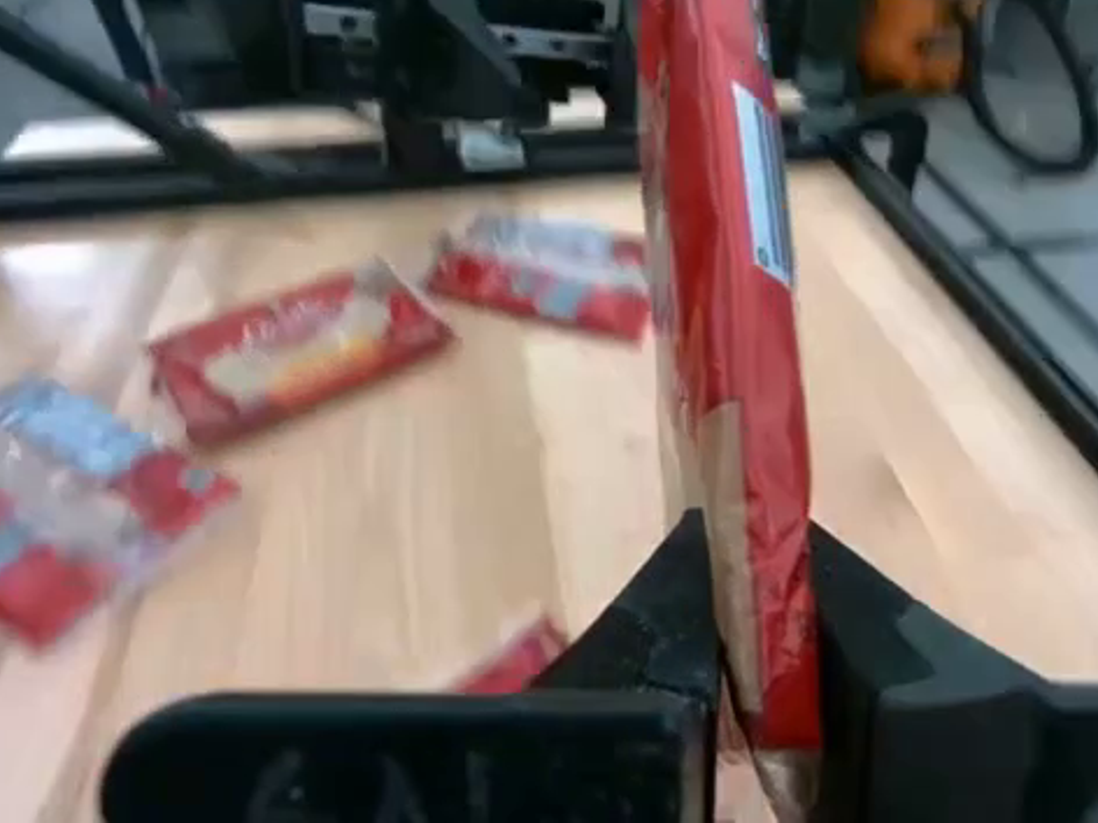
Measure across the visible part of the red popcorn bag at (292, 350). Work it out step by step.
True size ≈ 15.2 cm
Endpoints: (167, 398), (424, 301)
Size in pixels = sqrt((424 - 167)^2 + (398 - 301)^2) = 275 px
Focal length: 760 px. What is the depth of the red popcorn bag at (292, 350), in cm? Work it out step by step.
Depth = focal length * true size / size in pixels = 760 * 15.2 / 275 = 42.0 cm
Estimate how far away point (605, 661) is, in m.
0.063
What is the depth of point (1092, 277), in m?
1.997
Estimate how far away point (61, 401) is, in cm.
39.8
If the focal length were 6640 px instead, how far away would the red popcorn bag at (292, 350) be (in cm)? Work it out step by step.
Depth = focal length * true size / size in pixels = 6640 * 15.2 / 275 = 367.0 cm
